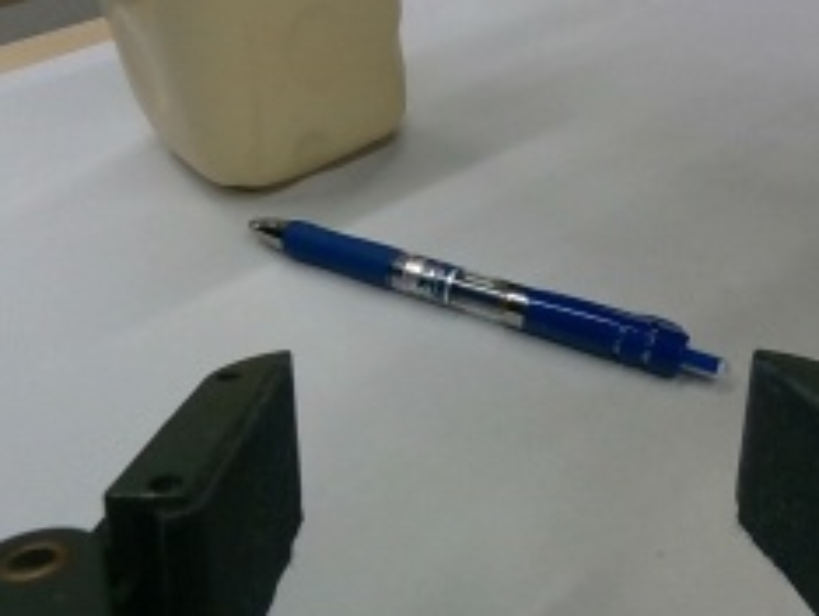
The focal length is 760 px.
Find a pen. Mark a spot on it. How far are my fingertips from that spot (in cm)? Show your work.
Where the fingertips would meet: at (521, 401), depth ≈ 11.4 cm
Pen: at (635, 341), depth ≈ 19.8 cm
Forward = object depth - fingertip depth = 19.8 - 11.4 = 8.4 cm
Right of the fingertips ≈ 3.7 cm
Down from the fingertips ≈ -1.0 cm
Straight-line distance = √(forward² + right² + down²) = √(8.4² + 3.7² + (-1.0)²) = 9.2 cm
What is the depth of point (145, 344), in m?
0.216
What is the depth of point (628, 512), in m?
0.171
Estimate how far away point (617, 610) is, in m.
0.155
